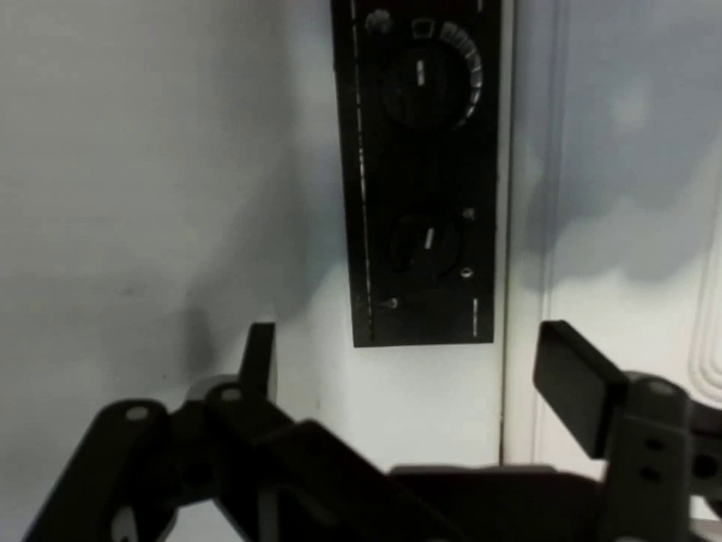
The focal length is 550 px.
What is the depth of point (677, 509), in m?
0.08
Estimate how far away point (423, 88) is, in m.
0.17
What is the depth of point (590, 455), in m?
0.14
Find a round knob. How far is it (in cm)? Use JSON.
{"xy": [424, 87], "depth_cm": 16.7}
